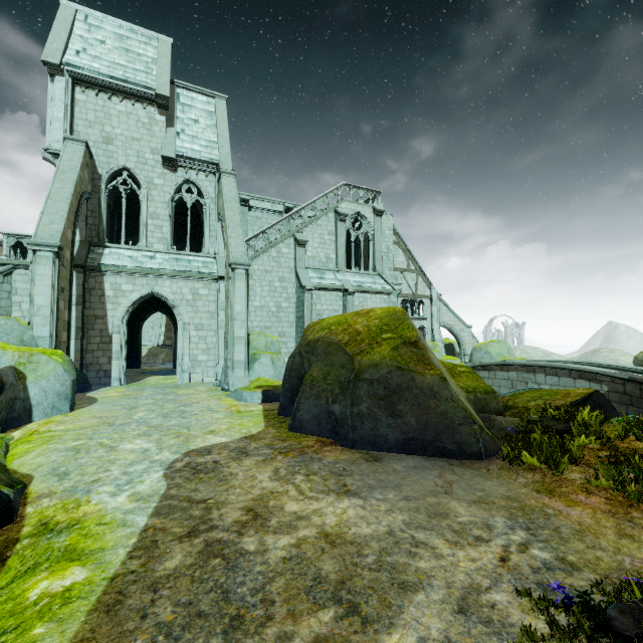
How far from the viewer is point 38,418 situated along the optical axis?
943cm

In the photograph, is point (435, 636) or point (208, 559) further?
point (208, 559)

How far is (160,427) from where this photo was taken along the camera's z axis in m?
8.42

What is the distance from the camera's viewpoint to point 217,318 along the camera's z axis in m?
17.8

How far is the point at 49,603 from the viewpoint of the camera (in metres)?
2.85

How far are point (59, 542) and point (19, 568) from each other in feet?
1.20

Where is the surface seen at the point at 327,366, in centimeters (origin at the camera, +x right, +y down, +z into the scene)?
(15, 118, 846)

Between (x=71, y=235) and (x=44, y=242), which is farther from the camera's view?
(x=71, y=235)

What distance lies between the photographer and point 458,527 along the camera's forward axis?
12.9ft

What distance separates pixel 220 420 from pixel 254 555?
608 cm

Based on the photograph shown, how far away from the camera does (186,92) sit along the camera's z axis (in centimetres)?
2064

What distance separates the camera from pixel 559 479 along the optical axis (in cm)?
498

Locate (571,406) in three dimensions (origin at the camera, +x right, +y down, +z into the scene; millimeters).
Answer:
(5433, 1847, 6996)

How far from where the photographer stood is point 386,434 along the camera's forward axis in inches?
263

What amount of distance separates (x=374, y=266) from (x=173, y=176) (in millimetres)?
14397

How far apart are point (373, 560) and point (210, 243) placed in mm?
18415

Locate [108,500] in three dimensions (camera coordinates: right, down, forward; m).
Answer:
(-3.08, 2.59, 4.64)

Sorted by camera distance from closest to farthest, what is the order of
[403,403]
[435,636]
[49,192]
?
[435,636] < [403,403] < [49,192]

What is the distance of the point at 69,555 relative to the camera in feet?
11.6

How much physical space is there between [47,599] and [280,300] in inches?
738

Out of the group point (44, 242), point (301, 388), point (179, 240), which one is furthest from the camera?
point (179, 240)

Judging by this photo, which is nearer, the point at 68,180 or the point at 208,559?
the point at 208,559

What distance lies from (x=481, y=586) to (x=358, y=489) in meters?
2.16
